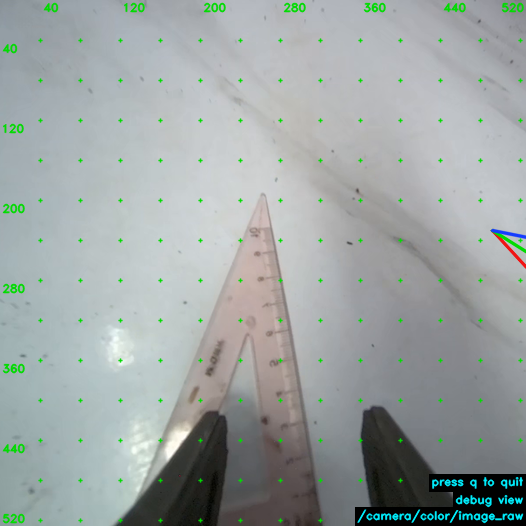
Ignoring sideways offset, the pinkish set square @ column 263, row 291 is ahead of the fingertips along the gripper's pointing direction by 3.7 centimetres.
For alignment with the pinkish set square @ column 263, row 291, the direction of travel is left.
